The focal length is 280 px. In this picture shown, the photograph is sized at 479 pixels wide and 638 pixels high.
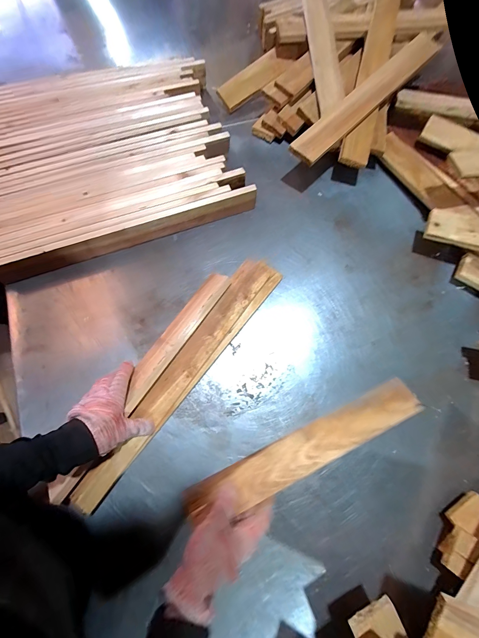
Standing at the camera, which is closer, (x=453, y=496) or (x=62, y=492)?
(x=62, y=492)

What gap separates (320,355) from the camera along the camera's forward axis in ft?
1.74

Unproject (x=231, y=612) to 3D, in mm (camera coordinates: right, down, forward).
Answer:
(-11, 430, 403)

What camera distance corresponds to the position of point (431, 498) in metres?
0.47

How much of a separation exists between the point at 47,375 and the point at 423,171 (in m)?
0.88

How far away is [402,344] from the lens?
544 millimetres

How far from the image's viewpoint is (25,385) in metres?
0.49

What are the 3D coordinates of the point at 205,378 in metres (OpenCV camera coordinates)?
(-0.062, 0.110, 0.508)

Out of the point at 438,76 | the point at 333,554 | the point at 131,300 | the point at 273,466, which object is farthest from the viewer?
the point at 438,76

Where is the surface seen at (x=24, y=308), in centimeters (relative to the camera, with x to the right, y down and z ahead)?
(-41.6, -1.9, 53.5)

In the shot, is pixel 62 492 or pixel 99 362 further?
pixel 99 362

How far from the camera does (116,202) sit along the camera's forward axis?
0.54 meters

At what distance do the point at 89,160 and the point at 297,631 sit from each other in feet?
2.94

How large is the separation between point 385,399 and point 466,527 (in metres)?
0.22

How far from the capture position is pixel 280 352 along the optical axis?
1.735ft

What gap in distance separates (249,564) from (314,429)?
0.763ft

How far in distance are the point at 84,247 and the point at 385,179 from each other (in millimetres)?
674

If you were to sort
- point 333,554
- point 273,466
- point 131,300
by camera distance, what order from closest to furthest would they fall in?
point 273,466 < point 333,554 < point 131,300

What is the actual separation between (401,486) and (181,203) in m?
0.65

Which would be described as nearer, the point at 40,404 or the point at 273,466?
the point at 273,466

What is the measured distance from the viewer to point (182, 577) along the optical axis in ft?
1.03

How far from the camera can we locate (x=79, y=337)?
52.2 cm

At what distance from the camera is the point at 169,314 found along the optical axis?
54.1cm
